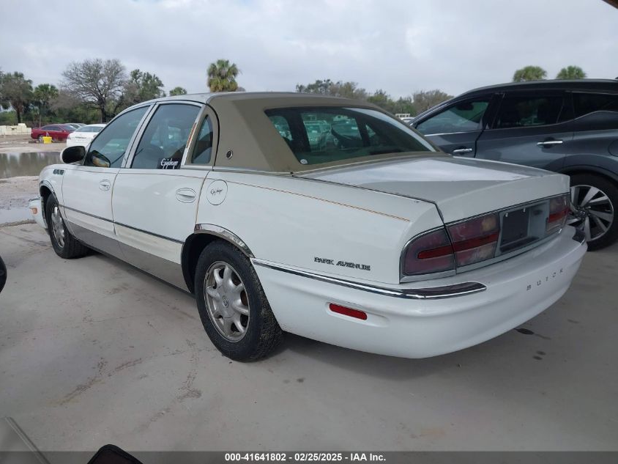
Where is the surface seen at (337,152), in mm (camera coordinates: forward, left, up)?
(2725, -163, 458)

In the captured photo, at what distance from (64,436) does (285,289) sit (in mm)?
1183

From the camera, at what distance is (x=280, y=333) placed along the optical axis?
8.43 feet

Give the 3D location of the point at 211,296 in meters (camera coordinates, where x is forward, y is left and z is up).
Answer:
(2.77, 0.57, -0.38)

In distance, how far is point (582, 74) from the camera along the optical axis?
40.2 meters

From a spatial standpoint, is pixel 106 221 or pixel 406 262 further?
pixel 106 221

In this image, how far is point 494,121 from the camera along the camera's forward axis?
4947mm

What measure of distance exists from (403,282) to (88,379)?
181 cm

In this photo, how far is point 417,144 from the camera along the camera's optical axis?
317 cm

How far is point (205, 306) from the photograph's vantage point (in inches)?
111

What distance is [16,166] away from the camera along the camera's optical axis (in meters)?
13.8

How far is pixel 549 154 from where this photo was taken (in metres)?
4.54

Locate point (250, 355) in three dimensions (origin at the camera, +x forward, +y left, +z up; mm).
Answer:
(2595, 325, -678)

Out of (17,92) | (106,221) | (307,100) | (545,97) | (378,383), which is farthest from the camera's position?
(17,92)

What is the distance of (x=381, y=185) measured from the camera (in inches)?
83.8

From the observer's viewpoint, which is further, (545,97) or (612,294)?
(545,97)

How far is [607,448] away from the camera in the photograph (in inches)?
78.2

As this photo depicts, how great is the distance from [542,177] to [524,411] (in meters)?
1.15

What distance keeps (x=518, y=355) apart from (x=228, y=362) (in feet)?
5.51

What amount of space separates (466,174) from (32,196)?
26.8 ft

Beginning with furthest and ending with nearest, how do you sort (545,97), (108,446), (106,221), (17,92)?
(17,92)
(545,97)
(106,221)
(108,446)

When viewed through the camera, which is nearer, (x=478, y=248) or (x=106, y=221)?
(x=478, y=248)

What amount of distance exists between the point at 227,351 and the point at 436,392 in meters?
1.16
